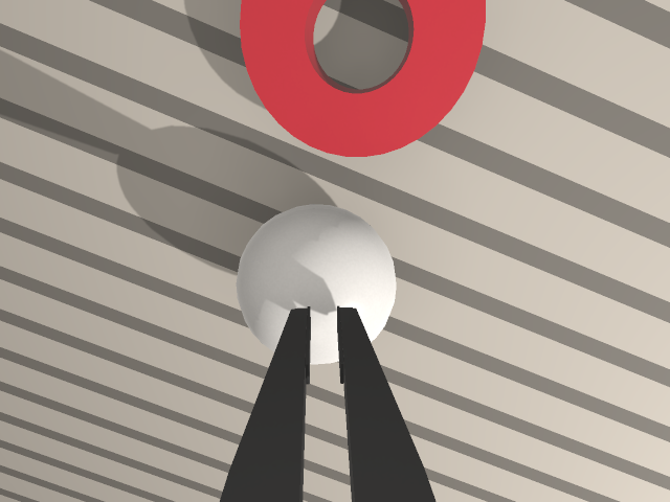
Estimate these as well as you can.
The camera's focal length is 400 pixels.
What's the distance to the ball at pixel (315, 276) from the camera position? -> 11.7 centimetres
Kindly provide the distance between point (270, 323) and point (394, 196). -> 7.1 centimetres
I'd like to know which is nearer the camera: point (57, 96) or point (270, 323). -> Point (270, 323)
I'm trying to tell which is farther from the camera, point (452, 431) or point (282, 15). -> Point (452, 431)
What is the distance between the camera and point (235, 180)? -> 16.1 centimetres
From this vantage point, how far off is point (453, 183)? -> 15.4 centimetres
